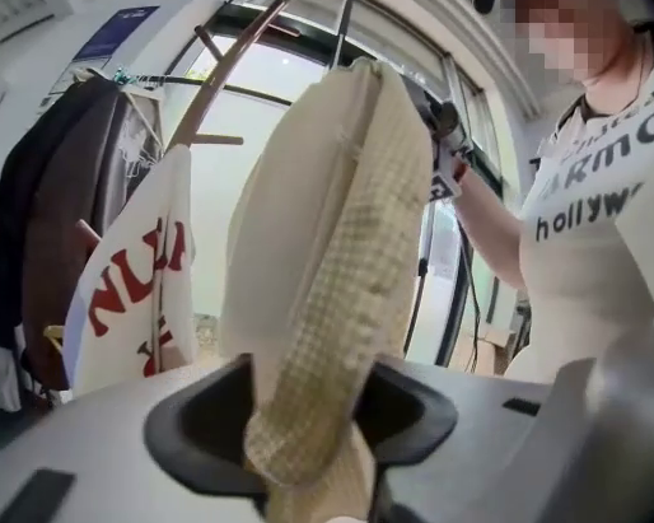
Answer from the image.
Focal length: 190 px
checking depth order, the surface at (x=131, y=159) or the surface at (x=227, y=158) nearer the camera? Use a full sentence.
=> Weighing the surface at (x=131, y=159) against the surface at (x=227, y=158) for camera distance, the nearer is the surface at (x=131, y=159).
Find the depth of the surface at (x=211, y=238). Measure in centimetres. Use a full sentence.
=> Measured from the camera, the surface at (x=211, y=238) is 85.4 cm away.
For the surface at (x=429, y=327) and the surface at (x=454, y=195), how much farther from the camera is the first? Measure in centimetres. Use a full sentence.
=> Compared with the surface at (x=454, y=195), the surface at (x=429, y=327) is farther from the lens by 151.6 cm.
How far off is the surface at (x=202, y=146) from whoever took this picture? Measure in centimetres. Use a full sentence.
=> From the lens, the surface at (x=202, y=146) is about 79.1 cm away.
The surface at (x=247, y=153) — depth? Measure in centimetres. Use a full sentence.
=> Along the camera's viewing axis, the surface at (x=247, y=153) is 90.6 cm out.
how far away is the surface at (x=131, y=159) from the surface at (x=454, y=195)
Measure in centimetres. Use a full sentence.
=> The straight-line distance between the surface at (x=454, y=195) and the surface at (x=131, y=159) is 78.4 cm.
